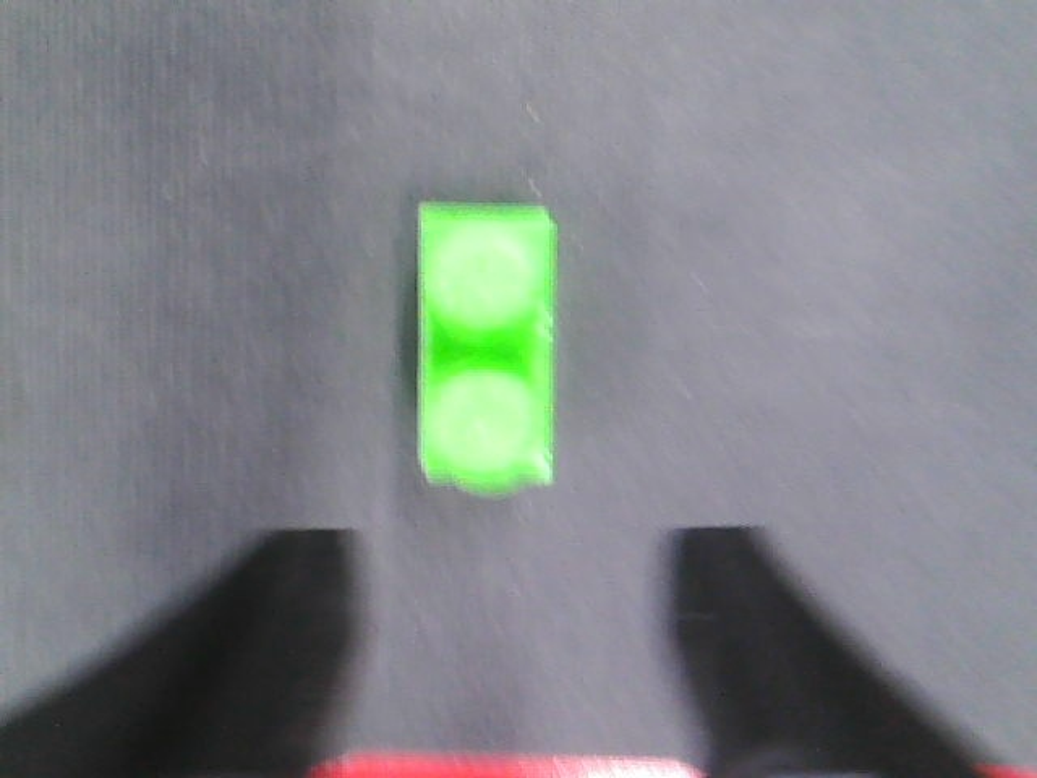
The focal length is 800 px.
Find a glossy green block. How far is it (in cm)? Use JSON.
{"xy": [483, 252], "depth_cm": 16.5}
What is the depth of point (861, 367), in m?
0.222
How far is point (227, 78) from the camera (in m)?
0.210
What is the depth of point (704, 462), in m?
0.225
